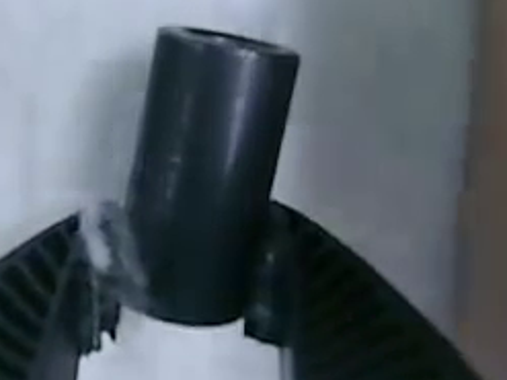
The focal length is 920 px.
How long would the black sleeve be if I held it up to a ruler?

~4 centimetres

